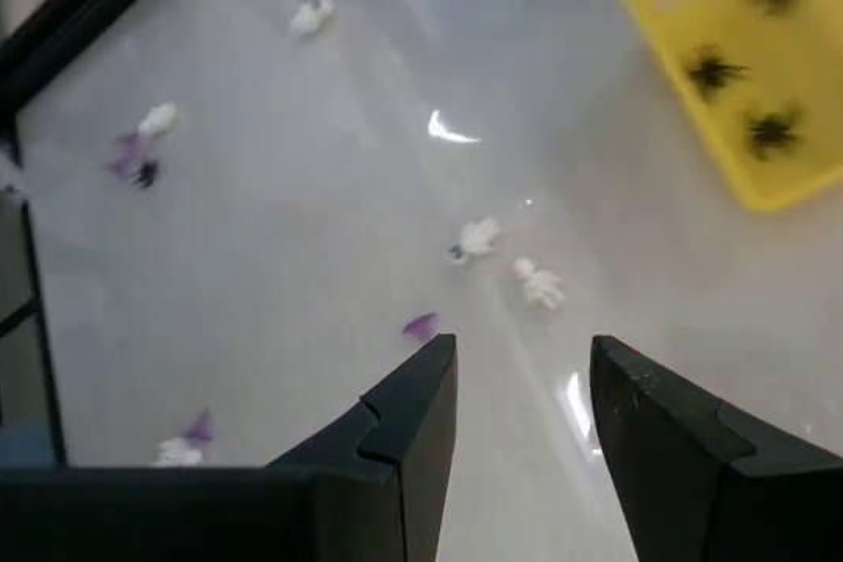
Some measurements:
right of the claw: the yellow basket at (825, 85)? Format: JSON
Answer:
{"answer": true}
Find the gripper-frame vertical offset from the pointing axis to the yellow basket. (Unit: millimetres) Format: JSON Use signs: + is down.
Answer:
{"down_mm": -58}
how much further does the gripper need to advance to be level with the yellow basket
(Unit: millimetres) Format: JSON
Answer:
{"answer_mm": 171}
